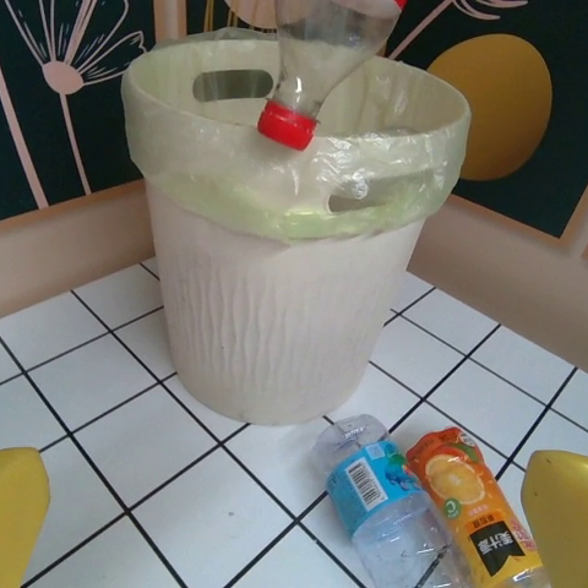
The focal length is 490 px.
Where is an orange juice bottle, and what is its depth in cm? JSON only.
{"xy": [447, 462], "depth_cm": 39.7}
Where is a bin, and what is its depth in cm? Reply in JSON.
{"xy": [284, 245], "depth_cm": 32.4}
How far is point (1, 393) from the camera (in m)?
0.479
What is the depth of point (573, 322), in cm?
63.5
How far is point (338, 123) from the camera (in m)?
0.508
